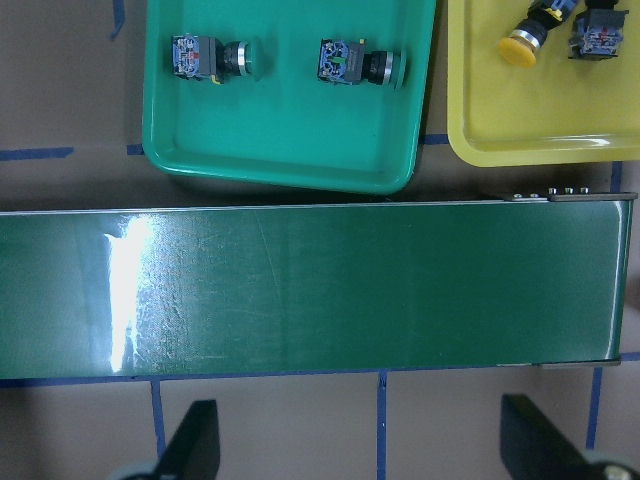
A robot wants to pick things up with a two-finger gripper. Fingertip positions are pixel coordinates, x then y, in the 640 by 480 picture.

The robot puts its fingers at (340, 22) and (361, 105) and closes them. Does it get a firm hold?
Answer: Yes

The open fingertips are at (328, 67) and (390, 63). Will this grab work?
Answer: No

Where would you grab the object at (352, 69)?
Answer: [[354, 98], [364, 32]]

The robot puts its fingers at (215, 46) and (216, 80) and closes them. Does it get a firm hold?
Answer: No

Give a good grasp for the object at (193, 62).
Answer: [[219, 97], [220, 30]]

